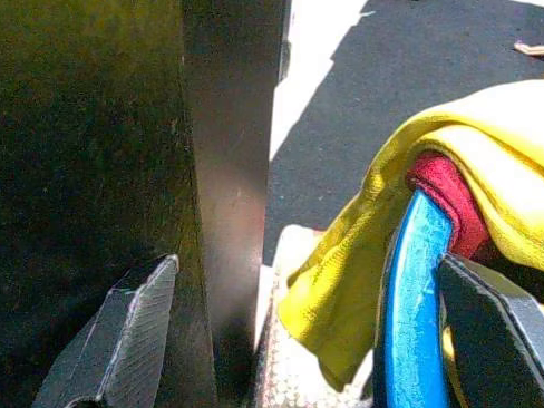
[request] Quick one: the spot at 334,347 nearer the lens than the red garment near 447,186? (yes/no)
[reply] no
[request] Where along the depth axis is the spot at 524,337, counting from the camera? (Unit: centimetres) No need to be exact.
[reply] 8cm
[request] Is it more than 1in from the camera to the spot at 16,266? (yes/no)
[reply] yes
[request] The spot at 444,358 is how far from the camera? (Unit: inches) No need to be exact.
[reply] 4in
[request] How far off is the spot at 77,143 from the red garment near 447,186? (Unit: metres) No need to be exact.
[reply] 0.09m
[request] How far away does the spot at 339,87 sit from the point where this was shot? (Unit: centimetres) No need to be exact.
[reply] 103cm
